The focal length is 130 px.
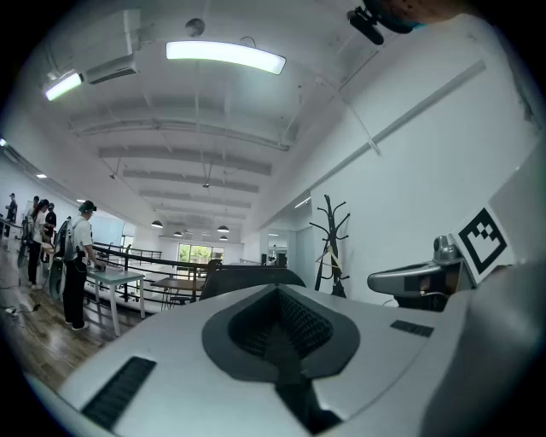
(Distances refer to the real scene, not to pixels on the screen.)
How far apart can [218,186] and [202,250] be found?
9.449 feet

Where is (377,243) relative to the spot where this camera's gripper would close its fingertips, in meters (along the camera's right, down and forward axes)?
(0.798, 0.142, 0.753)

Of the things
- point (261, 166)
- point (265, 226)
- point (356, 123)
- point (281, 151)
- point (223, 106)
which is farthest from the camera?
point (265, 226)

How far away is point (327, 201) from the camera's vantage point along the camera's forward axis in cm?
116.2

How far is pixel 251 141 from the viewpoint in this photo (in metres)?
2.300

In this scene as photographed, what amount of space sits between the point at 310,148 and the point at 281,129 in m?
0.895

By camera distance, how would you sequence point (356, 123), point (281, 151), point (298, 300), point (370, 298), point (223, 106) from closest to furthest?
point (298, 300) < point (370, 298) < point (356, 123) < point (223, 106) < point (281, 151)

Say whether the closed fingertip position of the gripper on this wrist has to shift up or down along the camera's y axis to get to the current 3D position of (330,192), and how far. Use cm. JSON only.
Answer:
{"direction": "up", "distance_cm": 36.6}

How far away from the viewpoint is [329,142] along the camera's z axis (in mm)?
1426

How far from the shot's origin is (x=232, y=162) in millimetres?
3230

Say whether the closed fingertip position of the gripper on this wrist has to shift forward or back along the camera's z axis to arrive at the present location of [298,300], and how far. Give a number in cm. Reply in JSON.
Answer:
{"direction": "back", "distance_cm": 3.0}

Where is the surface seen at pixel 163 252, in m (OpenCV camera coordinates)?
(-4.996, 1.476, 4.602)

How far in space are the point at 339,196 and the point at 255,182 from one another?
3333 mm

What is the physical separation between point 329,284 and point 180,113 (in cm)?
337.9

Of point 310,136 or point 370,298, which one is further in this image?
point 310,136

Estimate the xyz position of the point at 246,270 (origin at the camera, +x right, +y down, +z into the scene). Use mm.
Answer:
(-109, 192, 452)

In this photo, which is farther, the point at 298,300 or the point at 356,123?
the point at 356,123

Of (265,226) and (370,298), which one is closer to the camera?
(370,298)

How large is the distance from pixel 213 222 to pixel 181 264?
4077mm

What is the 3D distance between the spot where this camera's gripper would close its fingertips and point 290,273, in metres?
0.403

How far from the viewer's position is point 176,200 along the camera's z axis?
177.63 inches

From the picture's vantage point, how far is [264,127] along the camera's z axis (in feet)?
6.990

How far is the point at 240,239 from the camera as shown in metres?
5.925

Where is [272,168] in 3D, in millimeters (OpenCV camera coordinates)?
(-88, -1417, 3478)

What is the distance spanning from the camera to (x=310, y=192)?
6.249 ft

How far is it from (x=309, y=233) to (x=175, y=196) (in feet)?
17.353

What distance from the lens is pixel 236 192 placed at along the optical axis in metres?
4.597
